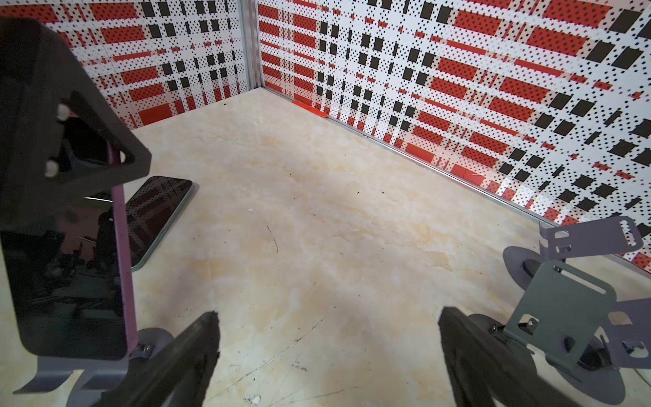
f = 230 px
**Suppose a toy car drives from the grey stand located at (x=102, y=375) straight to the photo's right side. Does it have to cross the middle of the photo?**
yes

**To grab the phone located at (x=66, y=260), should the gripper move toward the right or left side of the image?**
left

